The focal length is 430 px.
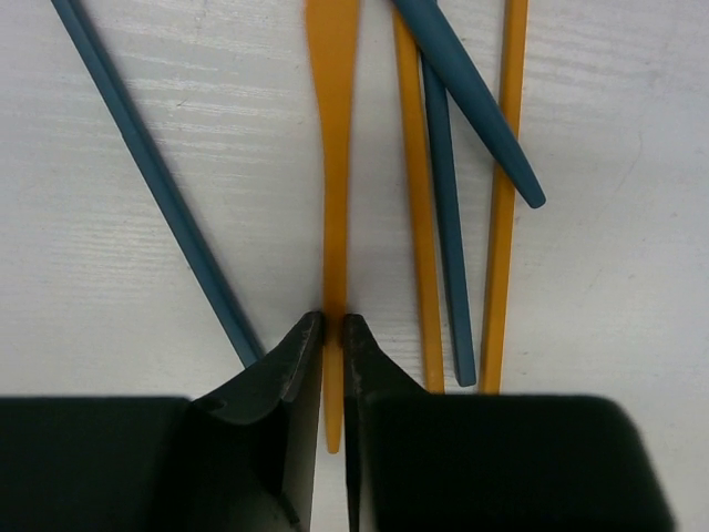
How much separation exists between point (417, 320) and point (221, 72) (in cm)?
9.9

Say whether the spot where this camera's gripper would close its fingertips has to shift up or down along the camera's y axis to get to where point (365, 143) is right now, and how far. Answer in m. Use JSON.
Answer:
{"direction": "up", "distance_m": 0.054}

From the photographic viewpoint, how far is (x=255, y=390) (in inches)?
3.19

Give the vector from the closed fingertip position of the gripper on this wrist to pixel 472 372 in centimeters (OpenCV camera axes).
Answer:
(5.1, 2.1, 1.2)

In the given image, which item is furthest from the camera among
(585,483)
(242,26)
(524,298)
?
(524,298)

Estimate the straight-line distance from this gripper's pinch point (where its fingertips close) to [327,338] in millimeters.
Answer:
7

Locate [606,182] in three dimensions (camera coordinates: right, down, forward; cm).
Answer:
(8.1, -2.8, 13.5)

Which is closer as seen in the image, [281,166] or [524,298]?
[281,166]

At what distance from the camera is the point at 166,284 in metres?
0.139

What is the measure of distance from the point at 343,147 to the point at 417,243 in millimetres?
38

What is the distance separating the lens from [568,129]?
0.127 metres

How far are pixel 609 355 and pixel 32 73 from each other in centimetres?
20.9

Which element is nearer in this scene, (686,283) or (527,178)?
(527,178)

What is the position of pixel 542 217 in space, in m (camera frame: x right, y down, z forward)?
(0.062, -0.018, 0.139)

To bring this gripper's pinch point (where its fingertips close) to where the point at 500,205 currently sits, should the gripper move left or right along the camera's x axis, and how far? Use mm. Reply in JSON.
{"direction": "right", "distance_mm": 52}

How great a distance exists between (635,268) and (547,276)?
0.105 feet

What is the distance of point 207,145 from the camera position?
12.1 centimetres

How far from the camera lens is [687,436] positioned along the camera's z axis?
0.193 meters

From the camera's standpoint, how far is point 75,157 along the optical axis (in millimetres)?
119

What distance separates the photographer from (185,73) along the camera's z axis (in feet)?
0.368

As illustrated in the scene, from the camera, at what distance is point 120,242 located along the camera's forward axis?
13.1 centimetres

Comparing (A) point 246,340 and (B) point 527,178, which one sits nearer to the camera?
(B) point 527,178

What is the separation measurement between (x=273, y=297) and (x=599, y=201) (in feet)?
0.362

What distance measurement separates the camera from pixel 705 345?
0.169 metres

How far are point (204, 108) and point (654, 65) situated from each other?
12.6 cm

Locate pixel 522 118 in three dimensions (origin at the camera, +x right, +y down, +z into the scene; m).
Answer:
(0.050, -0.045, 0.124)

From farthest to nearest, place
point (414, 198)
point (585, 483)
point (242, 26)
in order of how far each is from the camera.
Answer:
point (414, 198) > point (242, 26) > point (585, 483)
